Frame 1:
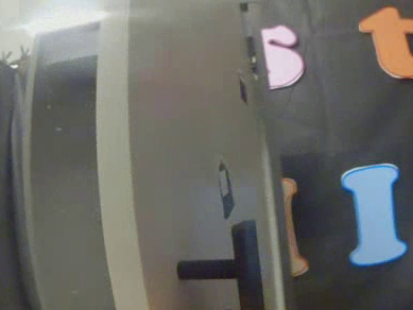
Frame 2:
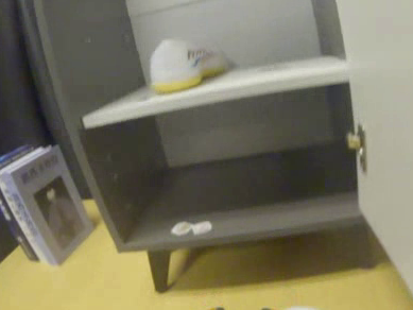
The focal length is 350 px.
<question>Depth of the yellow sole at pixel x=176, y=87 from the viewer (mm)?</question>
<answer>424 mm</answer>
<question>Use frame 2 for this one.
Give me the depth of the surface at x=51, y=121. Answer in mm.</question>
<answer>838 mm</answer>
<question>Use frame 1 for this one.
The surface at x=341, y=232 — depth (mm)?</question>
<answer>804 mm</answer>
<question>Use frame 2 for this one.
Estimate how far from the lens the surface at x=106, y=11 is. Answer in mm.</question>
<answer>524 mm</answer>
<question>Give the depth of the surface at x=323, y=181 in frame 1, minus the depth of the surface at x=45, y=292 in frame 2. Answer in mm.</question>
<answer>292 mm</answer>
